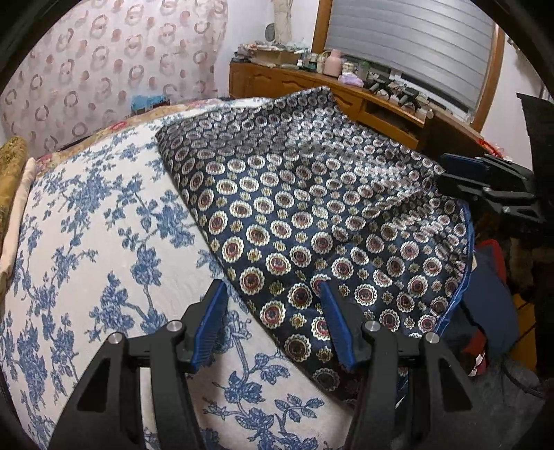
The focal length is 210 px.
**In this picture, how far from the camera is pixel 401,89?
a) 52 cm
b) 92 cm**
b) 92 cm

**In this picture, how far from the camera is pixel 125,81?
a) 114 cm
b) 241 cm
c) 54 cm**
a) 114 cm

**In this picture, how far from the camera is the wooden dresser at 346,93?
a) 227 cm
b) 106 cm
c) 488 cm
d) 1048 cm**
b) 106 cm

